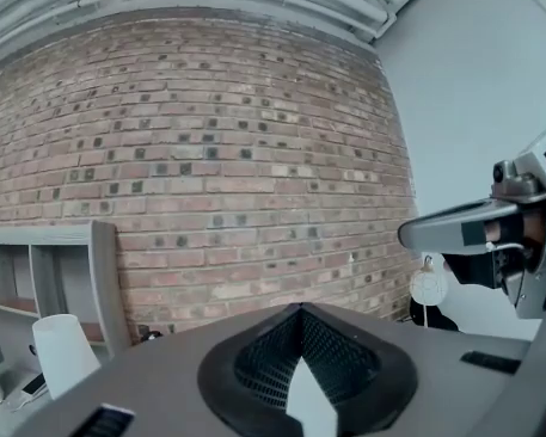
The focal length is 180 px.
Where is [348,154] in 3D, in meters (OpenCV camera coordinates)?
(0.333, -0.292, 0.741)

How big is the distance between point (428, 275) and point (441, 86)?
3.346ft

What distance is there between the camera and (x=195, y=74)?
60.6cm

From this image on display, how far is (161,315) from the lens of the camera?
19.89 inches

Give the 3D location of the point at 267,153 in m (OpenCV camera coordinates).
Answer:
(-0.025, -0.239, 0.646)

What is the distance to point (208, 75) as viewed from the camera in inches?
24.35

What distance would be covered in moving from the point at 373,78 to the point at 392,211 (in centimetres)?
89.4

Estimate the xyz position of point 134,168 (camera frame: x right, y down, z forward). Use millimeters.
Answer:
(-465, -162, 530)

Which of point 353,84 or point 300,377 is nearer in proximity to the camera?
point 300,377

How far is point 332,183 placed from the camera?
2.302 ft

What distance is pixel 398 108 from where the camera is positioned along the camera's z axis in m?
0.890

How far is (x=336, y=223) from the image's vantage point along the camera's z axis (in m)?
0.687

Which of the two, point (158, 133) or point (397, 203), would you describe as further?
point (397, 203)

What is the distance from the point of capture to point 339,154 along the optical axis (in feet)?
2.388

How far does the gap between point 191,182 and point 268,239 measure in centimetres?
31.7

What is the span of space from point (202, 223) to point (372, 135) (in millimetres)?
889

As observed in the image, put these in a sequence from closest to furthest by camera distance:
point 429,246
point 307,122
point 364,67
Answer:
point 429,246 < point 307,122 < point 364,67

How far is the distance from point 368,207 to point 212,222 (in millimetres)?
647

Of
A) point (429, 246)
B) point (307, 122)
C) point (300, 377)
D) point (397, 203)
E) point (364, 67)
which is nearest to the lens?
point (429, 246)

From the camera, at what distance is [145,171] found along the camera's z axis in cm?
53.9

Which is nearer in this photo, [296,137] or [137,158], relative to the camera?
[137,158]

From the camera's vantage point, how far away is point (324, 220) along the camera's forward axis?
675 millimetres

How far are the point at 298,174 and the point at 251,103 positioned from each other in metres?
0.346
